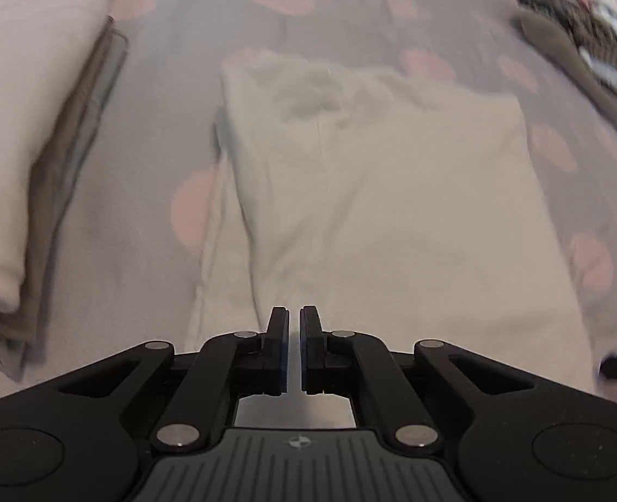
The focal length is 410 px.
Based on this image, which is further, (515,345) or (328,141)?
(328,141)

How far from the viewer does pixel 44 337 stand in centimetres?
18.8

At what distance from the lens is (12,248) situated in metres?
0.15

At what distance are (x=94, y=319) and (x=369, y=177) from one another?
19.0 centimetres

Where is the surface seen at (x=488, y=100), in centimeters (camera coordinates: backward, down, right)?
(-33.9, -13.9, 17.2)

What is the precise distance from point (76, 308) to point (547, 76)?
677 mm

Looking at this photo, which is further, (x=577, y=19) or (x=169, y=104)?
(x=577, y=19)

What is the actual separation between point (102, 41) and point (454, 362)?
0.31 metres

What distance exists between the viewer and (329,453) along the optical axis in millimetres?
61

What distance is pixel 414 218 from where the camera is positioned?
9.90 inches

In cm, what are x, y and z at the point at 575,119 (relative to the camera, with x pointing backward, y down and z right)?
(-47.3, -18.1, 38.9)

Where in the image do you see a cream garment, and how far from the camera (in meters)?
(378, 183), 0.258 meters

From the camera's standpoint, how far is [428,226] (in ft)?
0.82

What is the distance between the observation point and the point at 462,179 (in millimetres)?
287

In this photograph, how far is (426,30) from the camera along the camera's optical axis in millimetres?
459

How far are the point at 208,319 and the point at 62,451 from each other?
16.2cm

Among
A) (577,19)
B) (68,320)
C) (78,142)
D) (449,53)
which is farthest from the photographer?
(577,19)

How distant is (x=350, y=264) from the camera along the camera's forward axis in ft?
0.73
